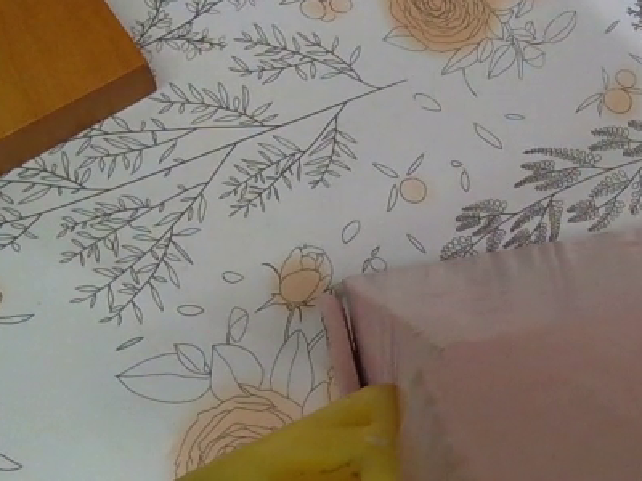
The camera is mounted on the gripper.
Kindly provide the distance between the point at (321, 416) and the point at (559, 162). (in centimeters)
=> 16.3 centimeters
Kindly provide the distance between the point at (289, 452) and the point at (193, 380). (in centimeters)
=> 12.2 centimeters
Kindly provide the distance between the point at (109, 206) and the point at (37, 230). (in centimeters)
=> 2.2 centimeters
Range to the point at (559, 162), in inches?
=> 8.5 inches
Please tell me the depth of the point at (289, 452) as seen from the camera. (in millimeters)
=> 75 millimeters
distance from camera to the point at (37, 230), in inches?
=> 7.9 inches
